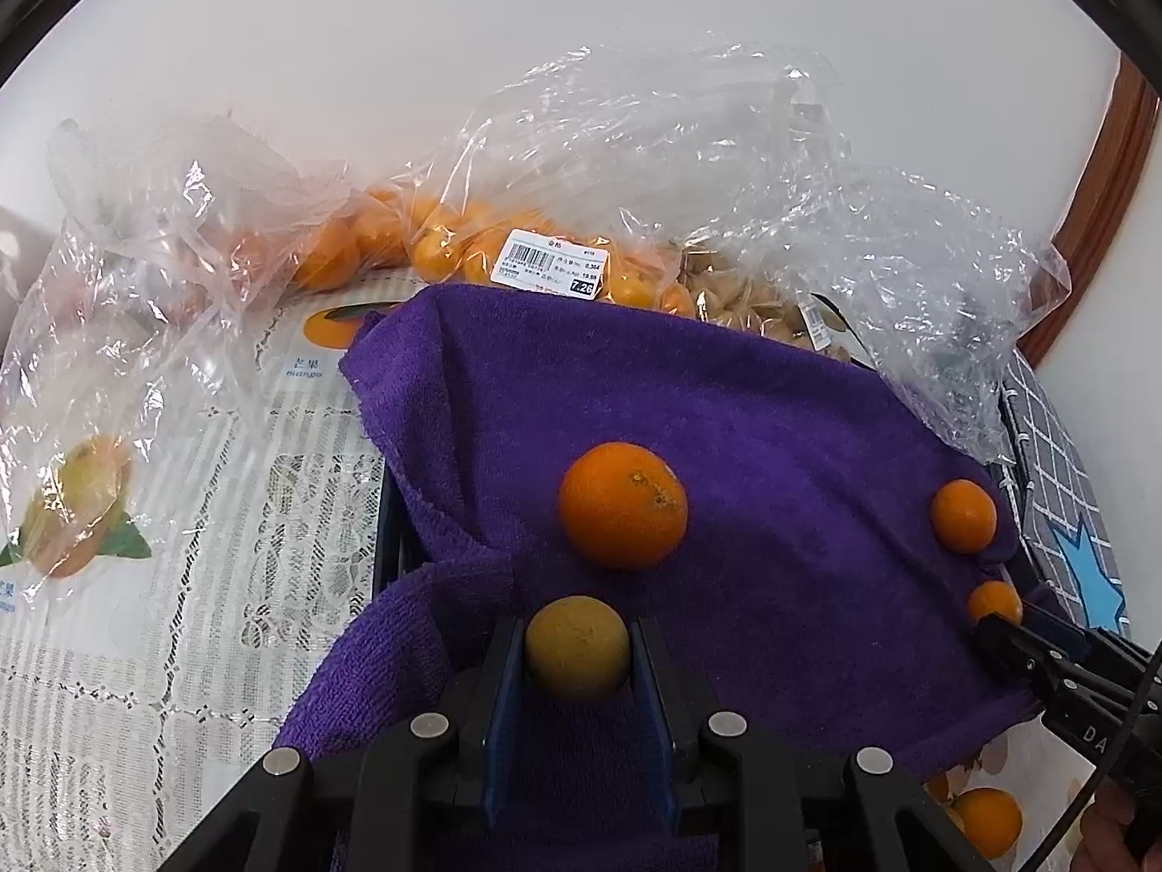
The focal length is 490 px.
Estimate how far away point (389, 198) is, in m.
0.240
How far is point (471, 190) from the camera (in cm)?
23.4
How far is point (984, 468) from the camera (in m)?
0.239
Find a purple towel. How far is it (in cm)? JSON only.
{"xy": [744, 447], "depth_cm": 22.2}
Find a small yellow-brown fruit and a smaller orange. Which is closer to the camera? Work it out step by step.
Small yellow-brown fruit: at (578, 645), depth ≈ 10.4 cm
Smaller orange: at (962, 515), depth ≈ 20.6 cm
Comparison: 10.4 < 20.6
Closer to the camera: small yellow-brown fruit
